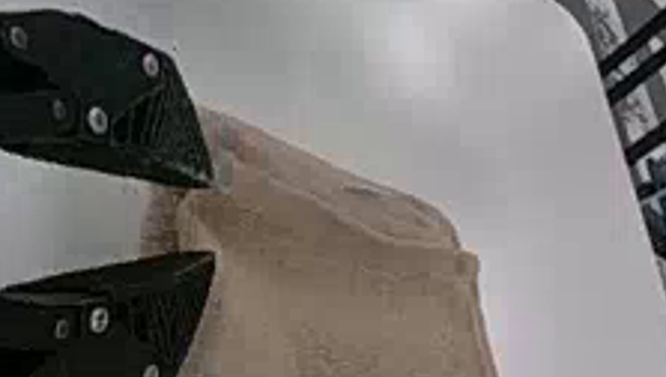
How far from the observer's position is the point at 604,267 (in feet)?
1.748

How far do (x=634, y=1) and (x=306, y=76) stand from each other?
17.238ft

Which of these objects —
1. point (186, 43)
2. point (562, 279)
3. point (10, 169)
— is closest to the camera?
point (10, 169)

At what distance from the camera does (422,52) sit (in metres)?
0.556

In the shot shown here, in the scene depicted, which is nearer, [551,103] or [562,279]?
[562,279]

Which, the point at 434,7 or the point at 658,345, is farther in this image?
the point at 434,7

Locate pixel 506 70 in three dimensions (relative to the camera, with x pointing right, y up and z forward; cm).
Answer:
(17.3, 11.8, 63.3)

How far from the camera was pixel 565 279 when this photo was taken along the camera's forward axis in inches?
19.38

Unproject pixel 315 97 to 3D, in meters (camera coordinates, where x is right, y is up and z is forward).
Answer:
(-0.010, 0.060, 0.440)

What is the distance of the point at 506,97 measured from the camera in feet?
1.979

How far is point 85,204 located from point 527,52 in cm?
52.1

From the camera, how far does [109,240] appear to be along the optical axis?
30.4 cm

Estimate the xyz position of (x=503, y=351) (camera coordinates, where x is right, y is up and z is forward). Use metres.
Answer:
(0.112, -0.107, 0.410)

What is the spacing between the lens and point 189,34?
0.403 metres

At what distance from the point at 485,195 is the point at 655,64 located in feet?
6.852

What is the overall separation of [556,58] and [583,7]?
11.699ft

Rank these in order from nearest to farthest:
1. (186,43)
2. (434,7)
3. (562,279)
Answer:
(186,43) < (562,279) < (434,7)

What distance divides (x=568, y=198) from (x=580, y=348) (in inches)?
6.26

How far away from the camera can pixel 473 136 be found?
1.743 feet

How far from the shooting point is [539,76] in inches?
26.47

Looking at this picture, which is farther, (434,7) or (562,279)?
(434,7)

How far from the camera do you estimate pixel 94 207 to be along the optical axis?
308 mm
